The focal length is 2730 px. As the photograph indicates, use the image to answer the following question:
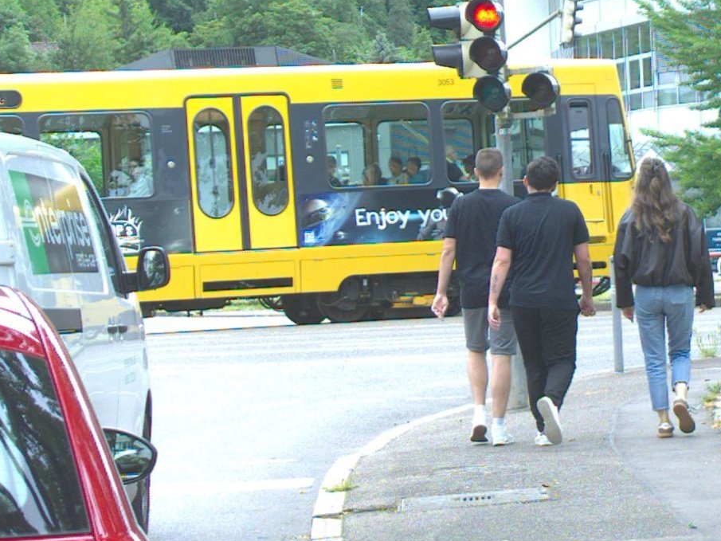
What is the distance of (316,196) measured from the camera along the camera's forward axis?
3594 cm

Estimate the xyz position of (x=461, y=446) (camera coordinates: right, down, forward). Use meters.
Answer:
(0.65, 1.13, 17.56)

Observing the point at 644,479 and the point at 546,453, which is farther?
the point at 546,453

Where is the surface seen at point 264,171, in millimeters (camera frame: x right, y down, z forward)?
(-1321, -1349, 37704)

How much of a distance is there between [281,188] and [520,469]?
20891 millimetres

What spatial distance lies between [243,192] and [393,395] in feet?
42.7

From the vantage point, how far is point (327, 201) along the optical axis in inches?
1417

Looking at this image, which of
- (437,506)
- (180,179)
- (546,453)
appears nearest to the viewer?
(437,506)

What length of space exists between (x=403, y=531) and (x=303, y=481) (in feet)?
12.2

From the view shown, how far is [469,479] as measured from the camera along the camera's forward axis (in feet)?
48.0

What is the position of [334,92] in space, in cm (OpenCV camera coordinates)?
(-35, -233, 3608)

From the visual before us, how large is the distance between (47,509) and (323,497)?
1130 centimetres

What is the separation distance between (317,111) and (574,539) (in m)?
24.2

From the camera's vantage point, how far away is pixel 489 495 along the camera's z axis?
45.7 ft

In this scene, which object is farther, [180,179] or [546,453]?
[180,179]

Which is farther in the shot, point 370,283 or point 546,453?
point 370,283

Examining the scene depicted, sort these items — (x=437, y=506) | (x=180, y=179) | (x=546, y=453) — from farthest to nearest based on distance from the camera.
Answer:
(x=180, y=179)
(x=546, y=453)
(x=437, y=506)

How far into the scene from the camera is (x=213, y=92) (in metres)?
35.6

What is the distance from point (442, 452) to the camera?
56.1 ft

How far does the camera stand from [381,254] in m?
36.2

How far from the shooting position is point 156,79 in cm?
3537

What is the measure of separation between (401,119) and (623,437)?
72.9 ft

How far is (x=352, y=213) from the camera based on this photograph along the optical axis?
3608 centimetres
